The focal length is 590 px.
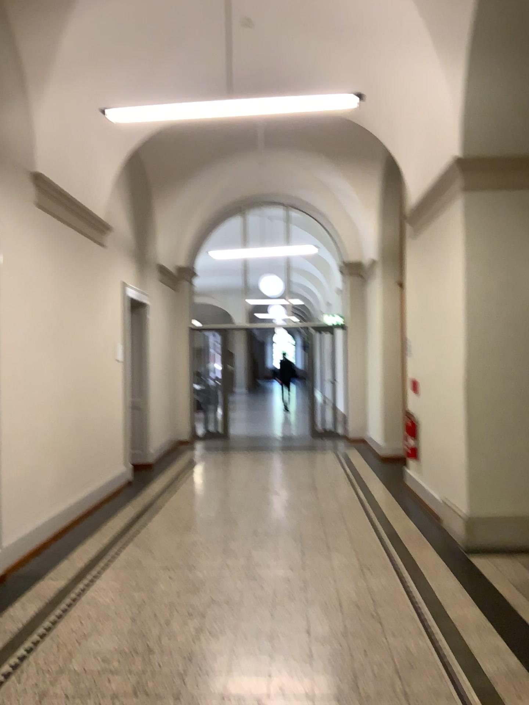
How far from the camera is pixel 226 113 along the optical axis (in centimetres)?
341

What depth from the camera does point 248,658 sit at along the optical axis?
292cm

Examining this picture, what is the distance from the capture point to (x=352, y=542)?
4746 mm

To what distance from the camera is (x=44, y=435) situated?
15.8ft

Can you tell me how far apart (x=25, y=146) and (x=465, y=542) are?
4.63 m

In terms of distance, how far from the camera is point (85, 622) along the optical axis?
11.0ft

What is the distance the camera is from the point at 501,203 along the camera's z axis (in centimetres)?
466

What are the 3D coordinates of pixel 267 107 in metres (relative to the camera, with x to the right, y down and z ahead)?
(0.01, -1.40, 3.40)

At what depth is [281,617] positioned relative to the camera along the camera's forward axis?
3396 millimetres

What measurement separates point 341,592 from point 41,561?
85.2 inches

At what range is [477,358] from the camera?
181 inches

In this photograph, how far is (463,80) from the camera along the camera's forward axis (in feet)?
15.0

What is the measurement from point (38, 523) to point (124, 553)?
728 millimetres

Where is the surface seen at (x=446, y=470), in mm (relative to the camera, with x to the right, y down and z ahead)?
(1525, 1017, 4988)

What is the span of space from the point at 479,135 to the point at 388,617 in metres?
3.55

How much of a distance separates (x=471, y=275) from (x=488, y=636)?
102 inches

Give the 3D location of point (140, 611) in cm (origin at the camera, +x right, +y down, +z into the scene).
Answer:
(-74, 154, 349)
